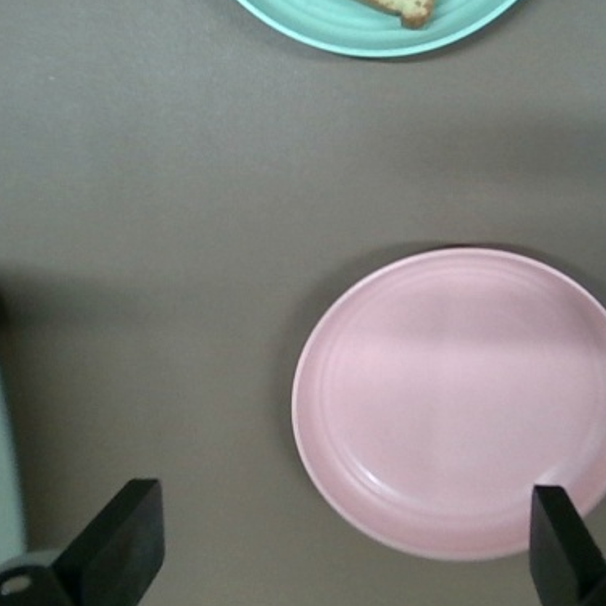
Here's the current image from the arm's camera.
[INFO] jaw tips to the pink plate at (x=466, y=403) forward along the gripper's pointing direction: 8.5 inches
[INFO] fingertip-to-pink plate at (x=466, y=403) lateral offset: right by 2.3 inches
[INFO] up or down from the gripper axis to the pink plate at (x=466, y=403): down
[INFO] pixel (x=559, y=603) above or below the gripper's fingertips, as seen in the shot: below
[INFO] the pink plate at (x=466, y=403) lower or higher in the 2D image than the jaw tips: higher
